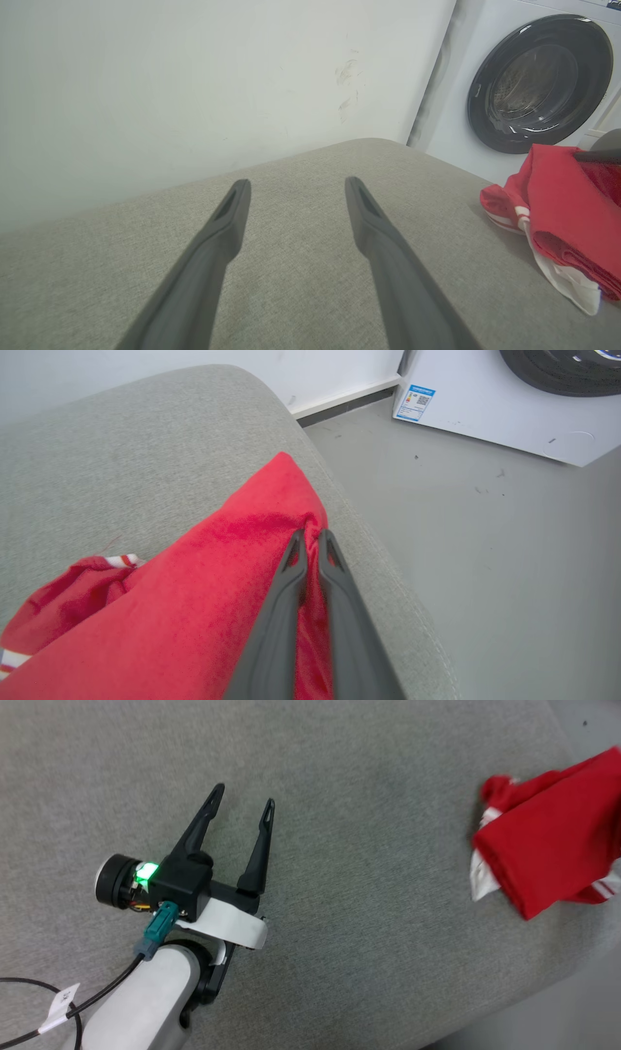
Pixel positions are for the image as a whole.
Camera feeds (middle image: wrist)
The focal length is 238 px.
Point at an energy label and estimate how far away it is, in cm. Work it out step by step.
Pixel: (415, 402)
Opposite edges: (404, 398), (425, 409)
Span in pixels = sqrt((425 - 404)^2 + (409 - 398)^2) = 24 px
Actual span: about 7.7 cm
Distance = focal length * actual span / span in pixels = 238 * 7.7 / 24 = 76.4 cm
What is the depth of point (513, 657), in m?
0.466
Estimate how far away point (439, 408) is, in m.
0.733
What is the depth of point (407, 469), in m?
0.711
